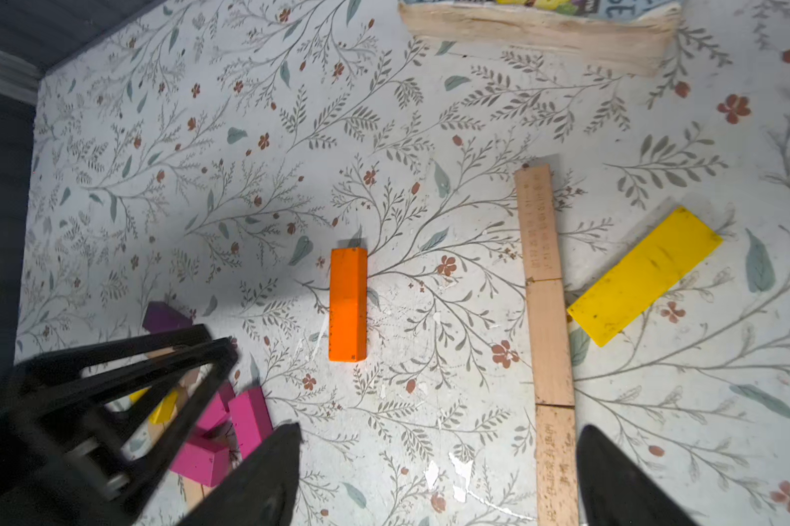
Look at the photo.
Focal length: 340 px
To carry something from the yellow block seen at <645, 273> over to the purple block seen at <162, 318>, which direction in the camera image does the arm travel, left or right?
Left
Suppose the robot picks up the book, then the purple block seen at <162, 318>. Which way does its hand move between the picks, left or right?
Left
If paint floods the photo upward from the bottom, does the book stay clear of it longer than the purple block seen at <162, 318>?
Yes
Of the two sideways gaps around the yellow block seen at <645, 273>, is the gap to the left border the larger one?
Yes
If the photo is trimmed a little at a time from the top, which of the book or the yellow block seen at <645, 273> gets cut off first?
The book
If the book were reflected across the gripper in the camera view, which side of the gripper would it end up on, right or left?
Left
